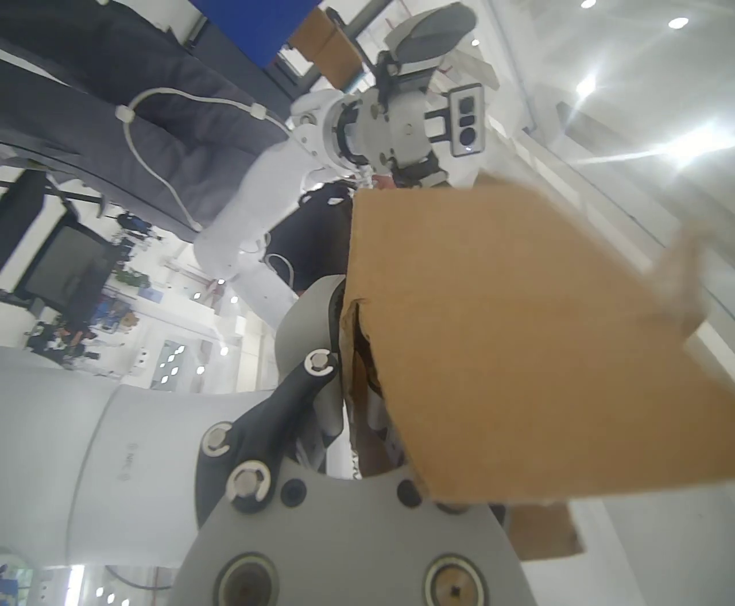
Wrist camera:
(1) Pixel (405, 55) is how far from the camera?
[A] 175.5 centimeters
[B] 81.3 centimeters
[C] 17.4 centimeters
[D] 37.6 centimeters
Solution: [C]
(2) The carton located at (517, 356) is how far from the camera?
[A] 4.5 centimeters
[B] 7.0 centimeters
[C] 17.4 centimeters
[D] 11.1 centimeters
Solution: [B]
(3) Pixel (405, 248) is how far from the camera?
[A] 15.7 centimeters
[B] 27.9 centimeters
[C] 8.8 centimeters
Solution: [C]
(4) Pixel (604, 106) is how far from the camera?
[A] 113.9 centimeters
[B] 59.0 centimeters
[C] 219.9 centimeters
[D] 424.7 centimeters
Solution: [D]
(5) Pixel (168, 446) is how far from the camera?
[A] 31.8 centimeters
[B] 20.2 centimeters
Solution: [A]
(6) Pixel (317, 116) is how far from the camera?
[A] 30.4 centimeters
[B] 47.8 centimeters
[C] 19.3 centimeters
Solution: [A]
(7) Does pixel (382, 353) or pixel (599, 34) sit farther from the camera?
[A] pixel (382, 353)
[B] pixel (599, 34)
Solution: [B]
